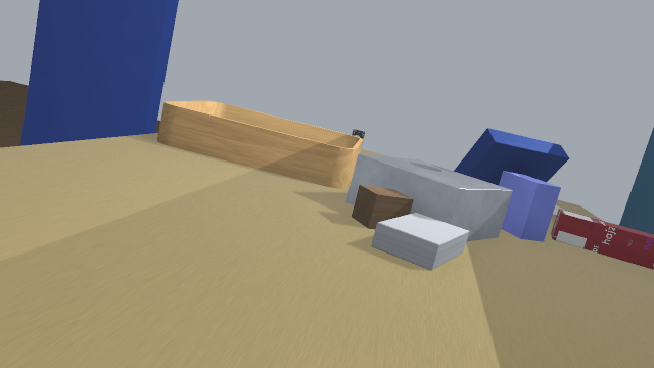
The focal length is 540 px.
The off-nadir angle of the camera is 80°.
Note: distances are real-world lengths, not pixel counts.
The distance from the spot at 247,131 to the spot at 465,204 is 35.0 cm.
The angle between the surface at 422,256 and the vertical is 0°.
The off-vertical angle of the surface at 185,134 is 0°.
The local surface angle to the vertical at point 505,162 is 33°.
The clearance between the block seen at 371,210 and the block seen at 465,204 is 0.5 cm.
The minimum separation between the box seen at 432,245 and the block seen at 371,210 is 0.5 cm.
